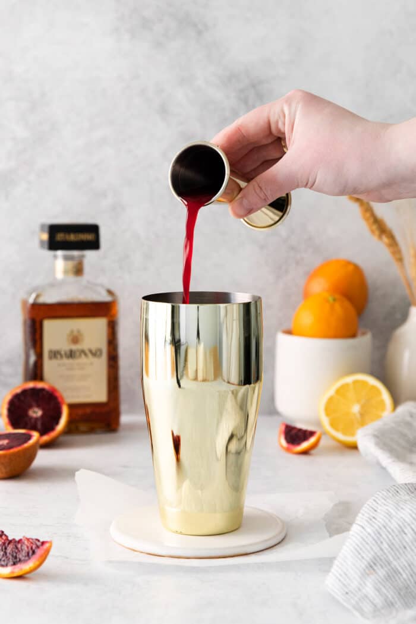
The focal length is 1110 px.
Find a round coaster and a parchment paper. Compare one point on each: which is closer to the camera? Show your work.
Round coaster: at (196, 546), depth ≈ 80.1 cm
Parchment paper: at (283, 504), depth ≈ 89.3 cm
Compare the depths: 80.1 < 89.3
Closer to the camera: round coaster
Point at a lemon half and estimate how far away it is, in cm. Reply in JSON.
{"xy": [353, 406], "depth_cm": 109.3}
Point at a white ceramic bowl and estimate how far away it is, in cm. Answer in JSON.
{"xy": [314, 371], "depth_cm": 111.7}
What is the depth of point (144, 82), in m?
1.168
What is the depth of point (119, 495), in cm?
90.3
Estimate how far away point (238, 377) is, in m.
0.807
